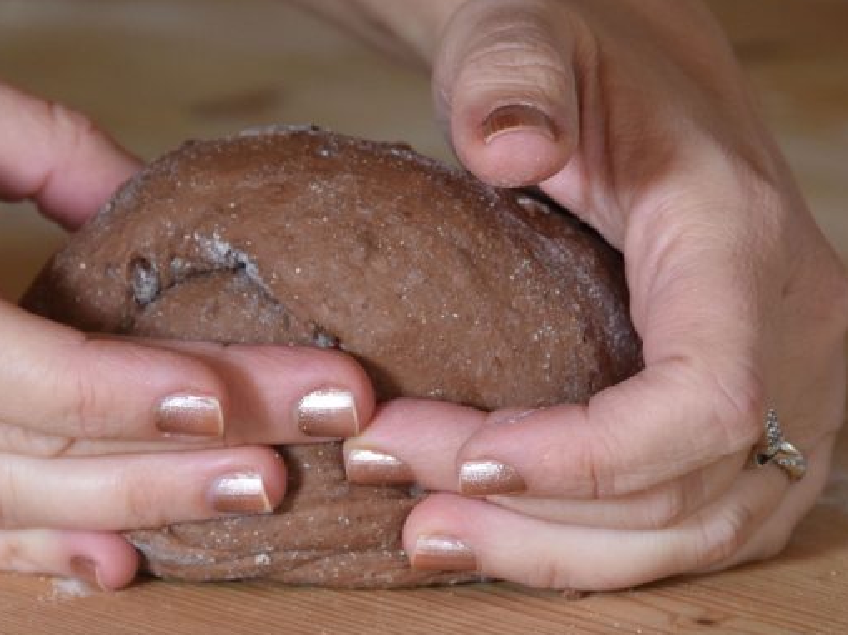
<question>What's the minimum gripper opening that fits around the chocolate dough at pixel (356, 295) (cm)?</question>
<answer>Just about 15.0 cm.</answer>
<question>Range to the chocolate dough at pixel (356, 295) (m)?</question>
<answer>Roughly 0.741 m from the viewpoint.</answer>
